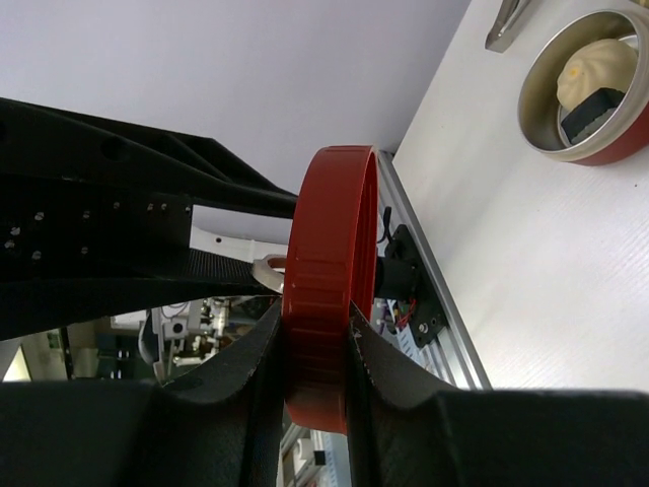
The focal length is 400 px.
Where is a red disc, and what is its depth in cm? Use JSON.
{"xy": [332, 244], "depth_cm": 11.3}
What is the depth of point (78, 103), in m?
0.652
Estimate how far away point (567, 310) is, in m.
0.356
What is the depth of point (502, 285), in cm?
43.7
